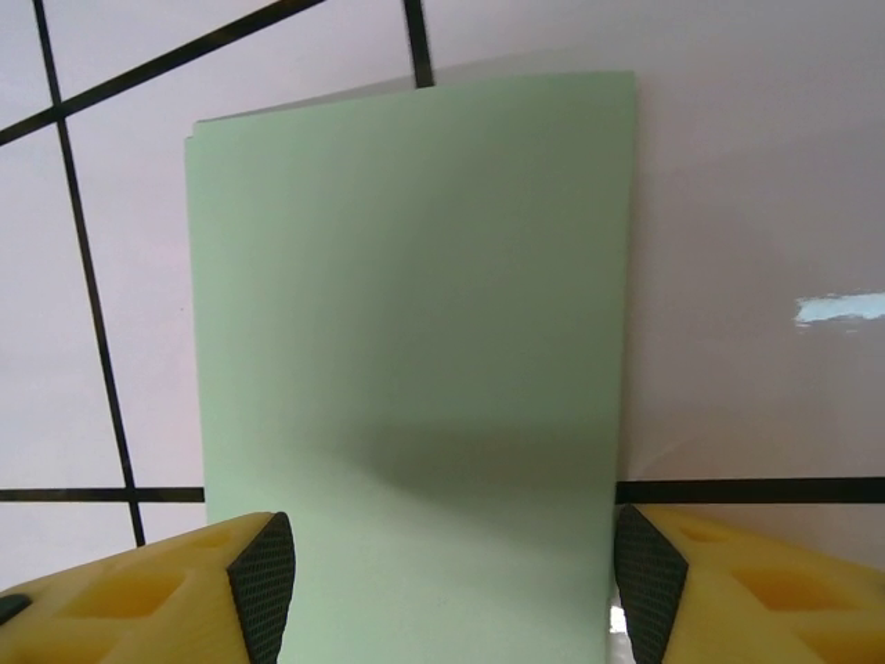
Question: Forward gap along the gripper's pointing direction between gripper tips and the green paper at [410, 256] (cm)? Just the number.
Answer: 3.2

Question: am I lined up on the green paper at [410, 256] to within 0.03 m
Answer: Nope

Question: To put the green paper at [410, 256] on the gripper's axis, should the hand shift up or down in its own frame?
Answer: up

